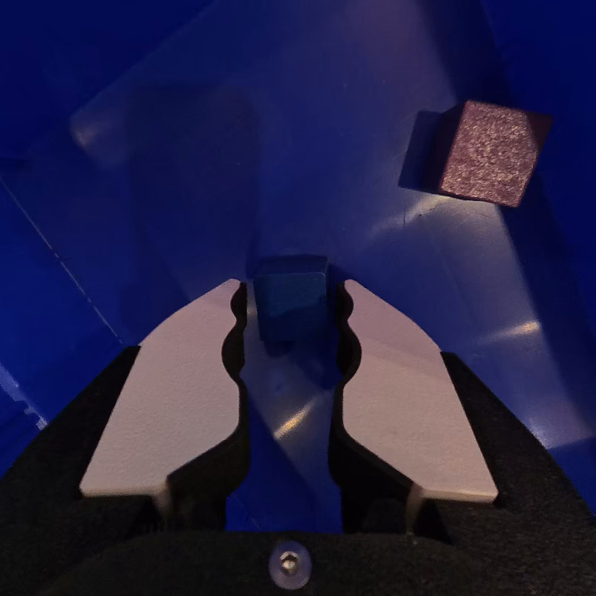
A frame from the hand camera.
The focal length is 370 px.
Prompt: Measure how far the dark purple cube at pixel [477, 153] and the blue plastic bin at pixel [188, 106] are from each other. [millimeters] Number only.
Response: 100

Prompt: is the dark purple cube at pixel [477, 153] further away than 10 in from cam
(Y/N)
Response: N.

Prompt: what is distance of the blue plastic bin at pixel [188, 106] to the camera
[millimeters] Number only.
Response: 135

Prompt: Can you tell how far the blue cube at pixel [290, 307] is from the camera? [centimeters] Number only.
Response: 12.9

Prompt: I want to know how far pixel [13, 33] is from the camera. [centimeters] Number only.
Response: 9.6

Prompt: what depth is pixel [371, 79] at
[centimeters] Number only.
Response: 12.6

